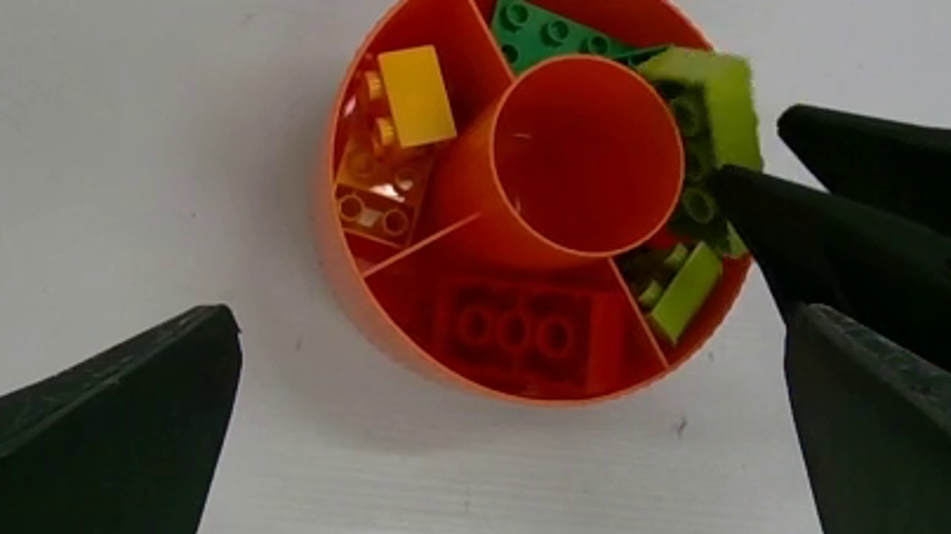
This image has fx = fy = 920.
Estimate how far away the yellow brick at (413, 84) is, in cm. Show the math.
True size ≈ 3.0 cm
Opposite edges: (405, 50), (427, 141)
Size in the image = sqrt((427 - 405)^2 + (141 - 50)^2) = 94 px
Depth = focal length * true size / size in the image = 920 * 3.0 / 94 = 29.4 cm
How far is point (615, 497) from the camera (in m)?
0.386
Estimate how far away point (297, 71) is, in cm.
36.7
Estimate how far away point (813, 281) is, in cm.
25.8
